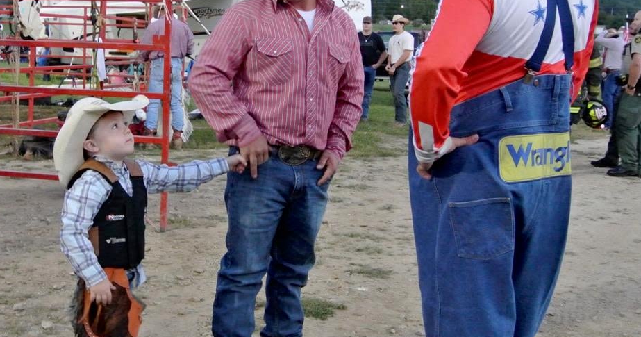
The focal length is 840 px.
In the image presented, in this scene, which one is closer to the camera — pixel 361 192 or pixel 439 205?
pixel 439 205

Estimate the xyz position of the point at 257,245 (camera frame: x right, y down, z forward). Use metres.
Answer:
(-0.25, 0.30, 3.30)

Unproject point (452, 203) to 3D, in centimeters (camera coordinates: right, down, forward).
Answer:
(38, 10, 243)

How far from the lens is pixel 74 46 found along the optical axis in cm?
574

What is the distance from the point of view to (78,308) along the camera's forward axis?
2944mm

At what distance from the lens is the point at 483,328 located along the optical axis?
8.06ft

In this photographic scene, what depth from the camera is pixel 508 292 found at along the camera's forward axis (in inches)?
97.3

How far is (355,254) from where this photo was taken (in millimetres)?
5801

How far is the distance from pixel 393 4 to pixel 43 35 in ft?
142

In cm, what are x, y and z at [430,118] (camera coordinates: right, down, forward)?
(30, -14, 231)

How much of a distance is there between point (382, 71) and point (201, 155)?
40.1ft

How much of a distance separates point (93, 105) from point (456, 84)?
1280 mm

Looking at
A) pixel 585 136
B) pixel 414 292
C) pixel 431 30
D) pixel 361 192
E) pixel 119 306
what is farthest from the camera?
pixel 585 136

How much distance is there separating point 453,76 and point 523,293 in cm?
76

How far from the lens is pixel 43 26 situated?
907cm

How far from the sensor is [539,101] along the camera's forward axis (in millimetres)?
2469

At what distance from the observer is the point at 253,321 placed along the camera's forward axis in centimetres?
343

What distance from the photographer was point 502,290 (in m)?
2.46

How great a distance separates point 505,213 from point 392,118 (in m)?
12.7

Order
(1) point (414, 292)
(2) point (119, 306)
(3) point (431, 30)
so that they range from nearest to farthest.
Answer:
(3) point (431, 30) < (2) point (119, 306) < (1) point (414, 292)

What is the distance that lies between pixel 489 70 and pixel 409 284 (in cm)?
291

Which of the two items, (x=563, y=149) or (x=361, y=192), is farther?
(x=361, y=192)
